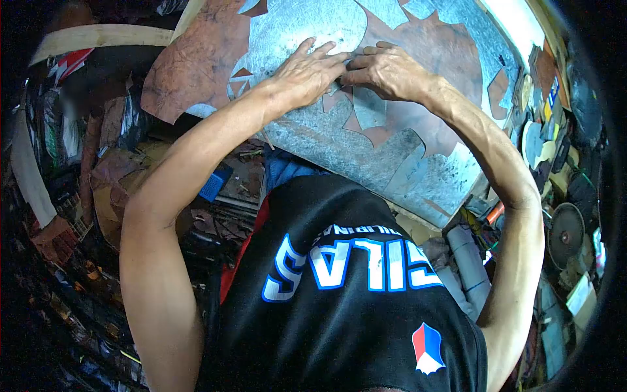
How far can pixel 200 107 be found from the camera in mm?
329

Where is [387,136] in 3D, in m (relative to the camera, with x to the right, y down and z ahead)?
(0.165, -0.125, 0.382)

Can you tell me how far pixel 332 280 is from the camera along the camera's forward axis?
18.5 centimetres

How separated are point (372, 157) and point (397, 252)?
243 millimetres

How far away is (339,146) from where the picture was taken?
1.293ft

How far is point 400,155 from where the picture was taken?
15.95 inches

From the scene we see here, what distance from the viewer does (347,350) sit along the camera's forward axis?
0.578 feet

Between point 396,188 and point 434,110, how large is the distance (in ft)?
0.83

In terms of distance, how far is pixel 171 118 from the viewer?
1.064 feet

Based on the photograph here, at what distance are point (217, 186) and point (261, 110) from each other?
3.975ft

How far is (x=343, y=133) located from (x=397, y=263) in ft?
0.87

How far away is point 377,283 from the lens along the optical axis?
0.653 ft

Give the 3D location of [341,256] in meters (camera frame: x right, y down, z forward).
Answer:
(0.036, 0.065, 0.210)

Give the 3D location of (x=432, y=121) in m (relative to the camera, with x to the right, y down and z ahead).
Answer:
(0.273, -0.164, 0.355)

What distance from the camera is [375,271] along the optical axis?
0.688 feet

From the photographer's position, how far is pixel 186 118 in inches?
13.19
